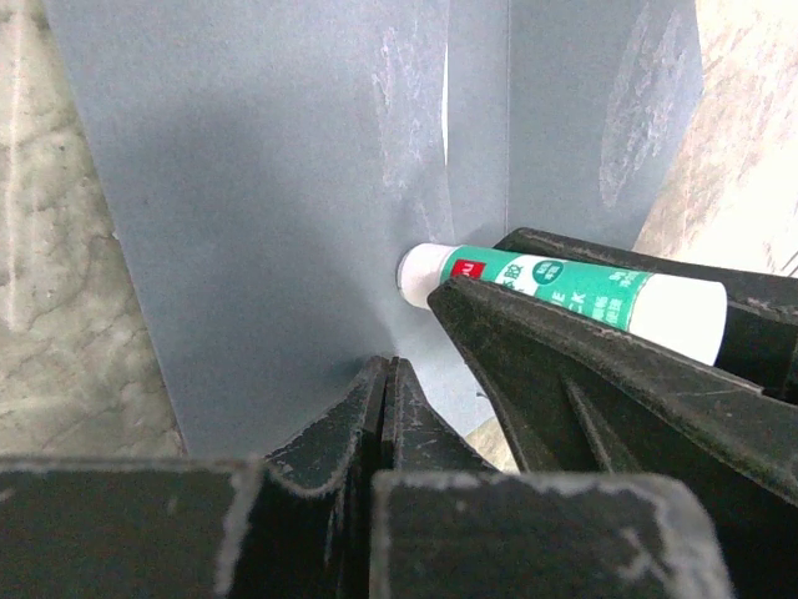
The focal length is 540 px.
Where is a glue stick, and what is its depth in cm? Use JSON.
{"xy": [671, 308], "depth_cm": 10.2}
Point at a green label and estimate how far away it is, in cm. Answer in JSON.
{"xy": [594, 290], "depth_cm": 10.8}
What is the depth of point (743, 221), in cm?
33.5
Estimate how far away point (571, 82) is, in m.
0.174
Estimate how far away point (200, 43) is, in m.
0.097
